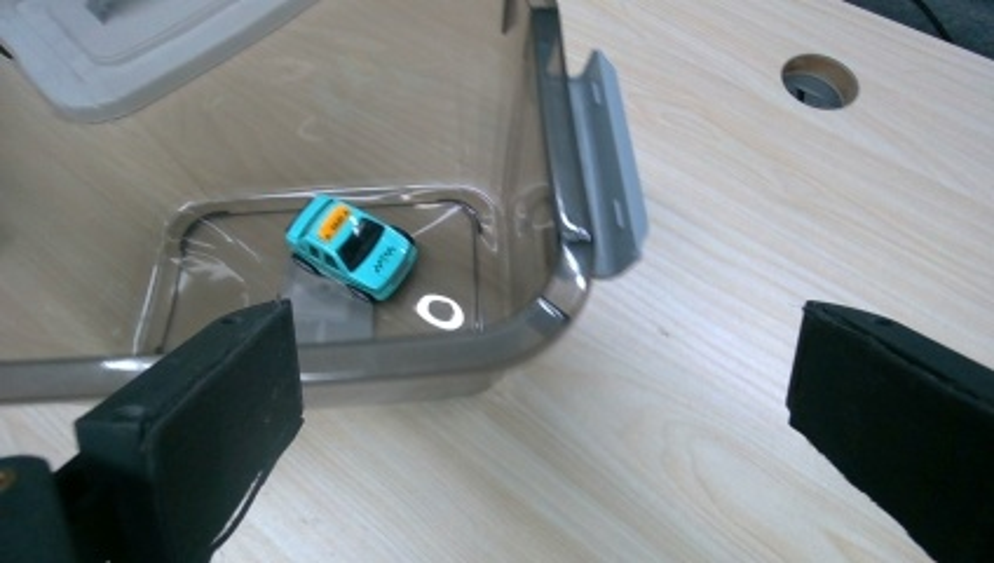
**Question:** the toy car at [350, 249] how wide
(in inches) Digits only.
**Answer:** 1.4

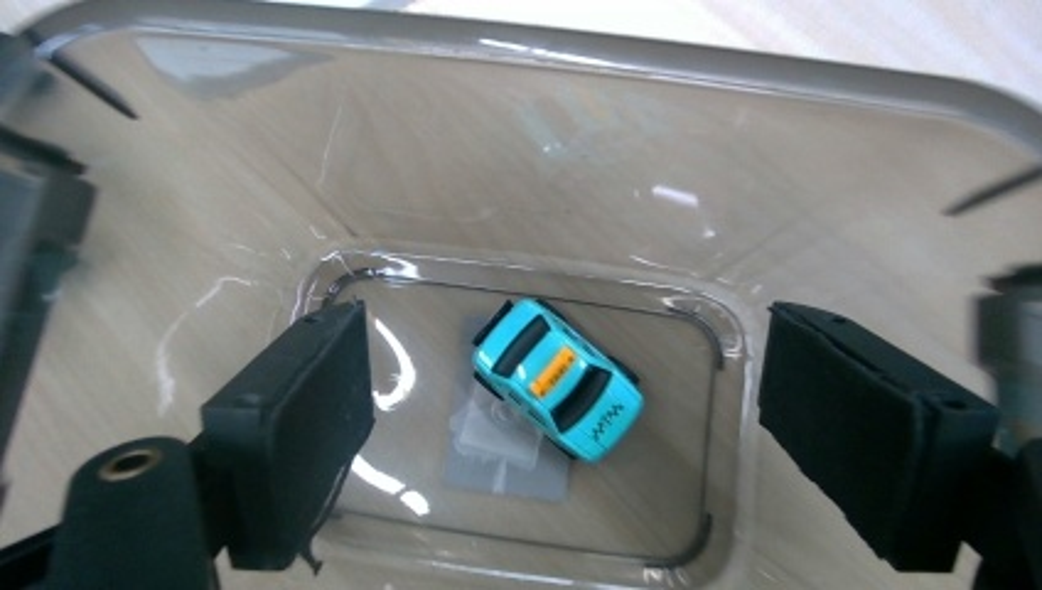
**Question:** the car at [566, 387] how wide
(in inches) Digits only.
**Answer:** 1.4

